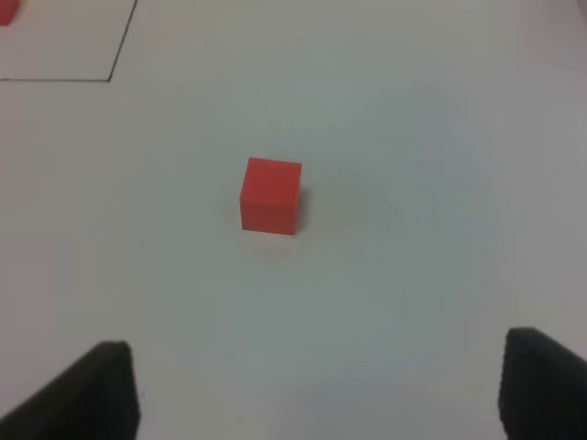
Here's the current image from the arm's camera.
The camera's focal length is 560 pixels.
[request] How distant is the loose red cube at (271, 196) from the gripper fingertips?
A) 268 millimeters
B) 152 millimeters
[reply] A
